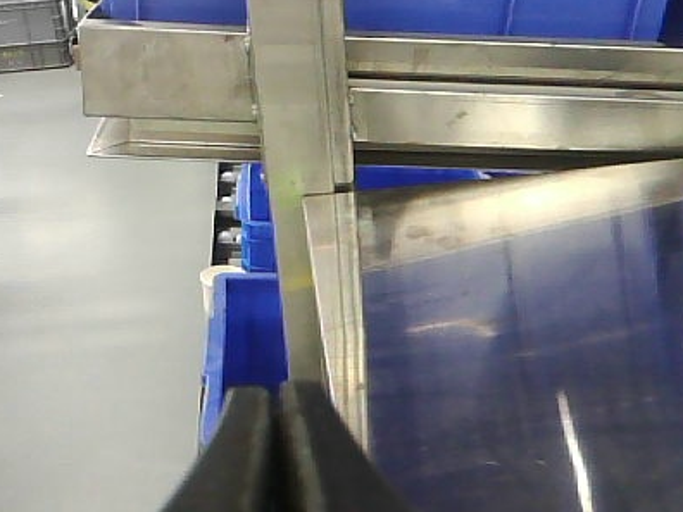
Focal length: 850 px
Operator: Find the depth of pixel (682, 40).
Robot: Along the camera's viewing axis, pixel (682, 40) is 73.5 centimetres out.
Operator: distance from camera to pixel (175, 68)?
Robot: Pixel (175, 68) appears at a camera distance of 61.1 centimetres.
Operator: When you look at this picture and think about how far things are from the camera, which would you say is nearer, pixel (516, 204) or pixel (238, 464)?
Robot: Between pixel (516, 204) and pixel (238, 464), the one closer to the camera is pixel (238, 464).
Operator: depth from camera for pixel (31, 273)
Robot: Pixel (31, 273) sits 225.1 centimetres from the camera.
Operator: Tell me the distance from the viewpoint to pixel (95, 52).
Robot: The z-distance from the camera to pixel (95, 52) is 60.2 centimetres.
